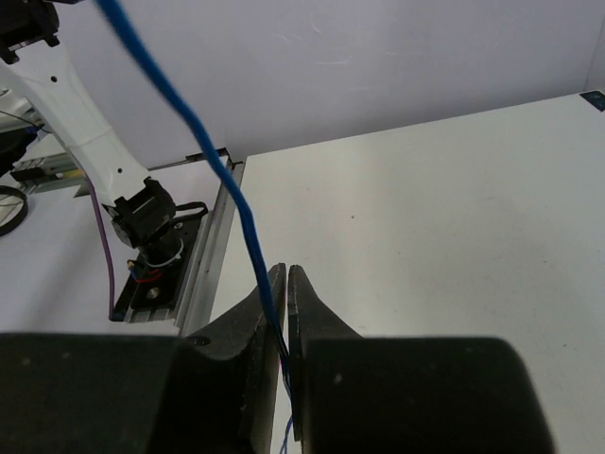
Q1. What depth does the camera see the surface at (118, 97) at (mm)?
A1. 751 millimeters

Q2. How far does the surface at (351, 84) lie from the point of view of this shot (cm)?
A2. 73.0 centimeters

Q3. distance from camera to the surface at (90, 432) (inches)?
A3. 1.1 inches

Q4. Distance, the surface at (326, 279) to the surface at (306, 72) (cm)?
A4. 42.8 centimeters

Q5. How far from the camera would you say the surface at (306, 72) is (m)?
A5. 0.714 meters

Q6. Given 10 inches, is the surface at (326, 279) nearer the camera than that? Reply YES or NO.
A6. NO

